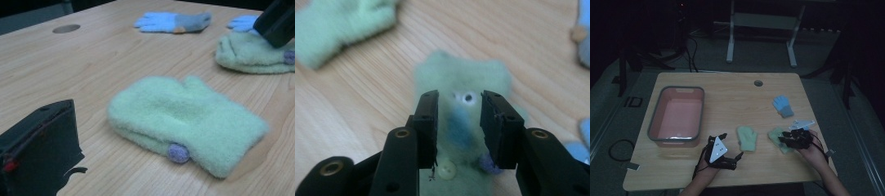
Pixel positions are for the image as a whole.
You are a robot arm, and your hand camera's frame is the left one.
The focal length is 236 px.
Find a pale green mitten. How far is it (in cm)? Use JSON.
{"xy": [189, 118], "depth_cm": 17.4}
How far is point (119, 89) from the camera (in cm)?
24.7
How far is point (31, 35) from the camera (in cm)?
41.5
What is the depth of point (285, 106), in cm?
20.7
